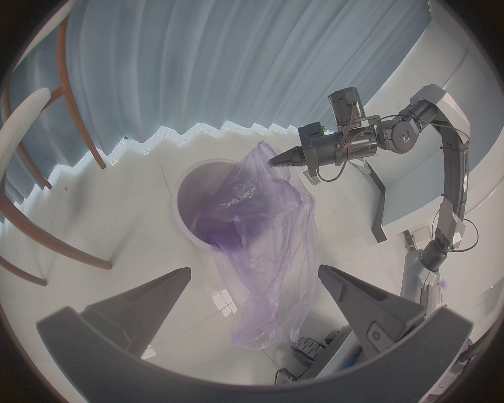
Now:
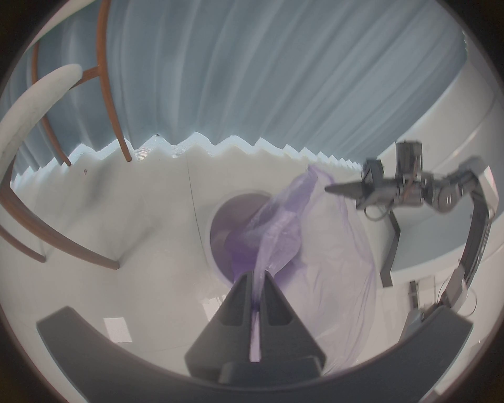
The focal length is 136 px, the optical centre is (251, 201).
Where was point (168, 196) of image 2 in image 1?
[145, 190]
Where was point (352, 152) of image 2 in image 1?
[322, 118]
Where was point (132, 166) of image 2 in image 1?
[108, 171]
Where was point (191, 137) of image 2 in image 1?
[158, 132]
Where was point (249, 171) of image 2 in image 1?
[220, 153]
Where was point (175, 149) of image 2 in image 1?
[145, 146]
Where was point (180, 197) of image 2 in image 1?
[156, 189]
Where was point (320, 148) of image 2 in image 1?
[289, 120]
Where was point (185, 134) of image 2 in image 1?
[151, 130]
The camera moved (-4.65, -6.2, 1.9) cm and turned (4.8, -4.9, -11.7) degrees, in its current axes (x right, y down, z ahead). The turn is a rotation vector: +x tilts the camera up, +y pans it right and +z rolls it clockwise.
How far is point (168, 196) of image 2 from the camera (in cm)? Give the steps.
Same point in image 1: (145, 190)
Lens distortion: too large to triangulate
Depth by eye ≈ 46.2 cm
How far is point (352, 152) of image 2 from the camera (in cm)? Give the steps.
Same point in image 1: (322, 118)
Lens distortion: too large to triangulate
Depth by eye ≈ 115.8 cm
